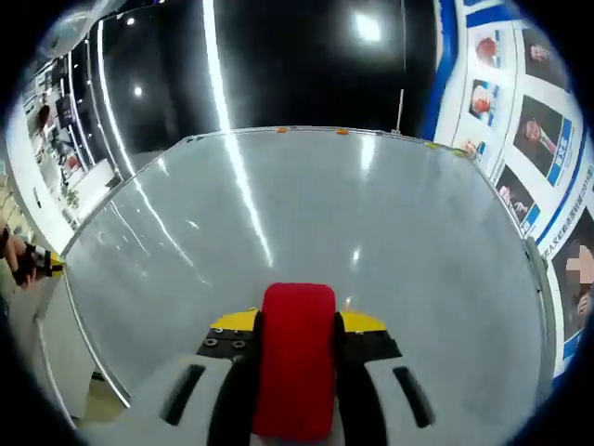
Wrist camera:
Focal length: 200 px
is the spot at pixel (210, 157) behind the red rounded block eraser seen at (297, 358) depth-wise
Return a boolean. True
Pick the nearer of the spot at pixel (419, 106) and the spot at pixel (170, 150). The spot at pixel (170, 150).
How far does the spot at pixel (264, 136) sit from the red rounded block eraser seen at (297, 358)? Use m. Around 0.456 m.
